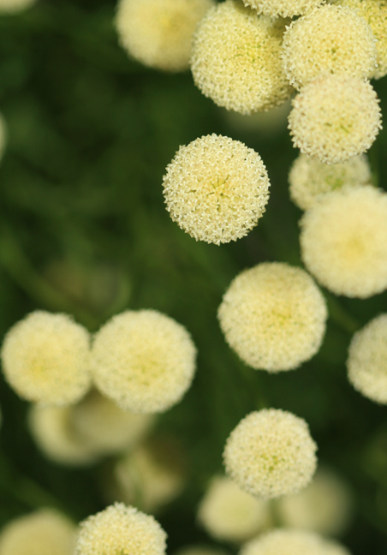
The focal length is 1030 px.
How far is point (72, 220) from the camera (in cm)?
20.0
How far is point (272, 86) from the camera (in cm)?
15.2
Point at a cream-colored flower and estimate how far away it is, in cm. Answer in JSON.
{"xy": [216, 188], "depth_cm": 14.3}
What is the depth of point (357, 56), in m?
0.143
